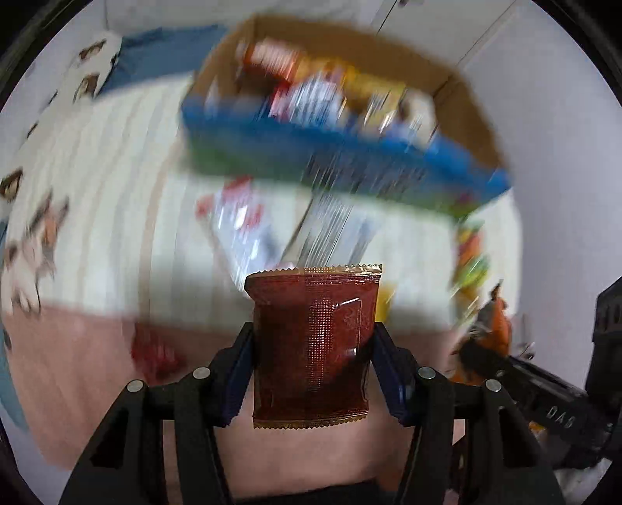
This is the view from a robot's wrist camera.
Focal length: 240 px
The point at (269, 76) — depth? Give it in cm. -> 23.0
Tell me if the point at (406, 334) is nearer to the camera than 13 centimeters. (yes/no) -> no
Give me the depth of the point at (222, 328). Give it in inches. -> 8.0
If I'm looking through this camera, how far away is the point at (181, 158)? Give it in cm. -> 21.7
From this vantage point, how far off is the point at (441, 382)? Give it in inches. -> 2.5
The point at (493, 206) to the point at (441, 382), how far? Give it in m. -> 0.350
